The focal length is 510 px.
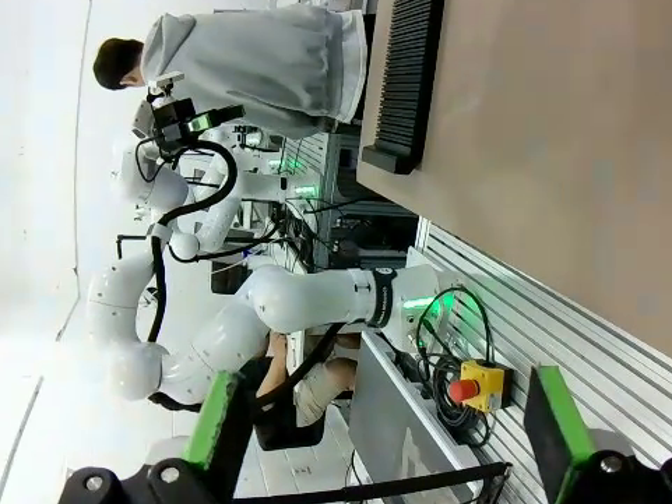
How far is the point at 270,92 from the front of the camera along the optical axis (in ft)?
5.027

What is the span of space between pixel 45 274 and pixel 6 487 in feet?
9.242

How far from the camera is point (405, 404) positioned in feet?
3.573

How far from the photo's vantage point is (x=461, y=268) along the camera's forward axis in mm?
997

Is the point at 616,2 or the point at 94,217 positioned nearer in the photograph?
the point at 616,2

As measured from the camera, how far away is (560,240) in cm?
51.6

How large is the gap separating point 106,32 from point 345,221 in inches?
128.62

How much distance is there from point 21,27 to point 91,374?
3272mm

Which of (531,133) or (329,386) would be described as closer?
(531,133)

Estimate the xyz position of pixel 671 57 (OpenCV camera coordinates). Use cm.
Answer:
(29.9, -17.4, 35.6)

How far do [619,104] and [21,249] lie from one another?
213.99 inches

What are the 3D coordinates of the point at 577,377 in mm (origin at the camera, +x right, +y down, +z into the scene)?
(356, 190, 672)

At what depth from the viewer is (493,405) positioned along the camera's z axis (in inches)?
32.17

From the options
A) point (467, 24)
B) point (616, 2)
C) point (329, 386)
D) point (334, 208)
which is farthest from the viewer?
point (329, 386)

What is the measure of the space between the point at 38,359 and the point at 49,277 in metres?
1.192

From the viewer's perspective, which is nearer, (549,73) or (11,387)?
(549,73)

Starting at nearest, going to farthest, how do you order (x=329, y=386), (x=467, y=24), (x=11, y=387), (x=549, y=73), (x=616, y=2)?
(x=616, y=2) < (x=549, y=73) < (x=467, y=24) < (x=329, y=386) < (x=11, y=387)

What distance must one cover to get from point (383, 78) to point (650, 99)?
649mm

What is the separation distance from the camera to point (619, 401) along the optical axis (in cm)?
58.6

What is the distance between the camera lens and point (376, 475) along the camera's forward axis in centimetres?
123.7

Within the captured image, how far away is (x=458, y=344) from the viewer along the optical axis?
1.000 m

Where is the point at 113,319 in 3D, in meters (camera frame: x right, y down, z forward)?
(-0.446, 0.136, 0.937)

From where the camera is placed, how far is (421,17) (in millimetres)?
802
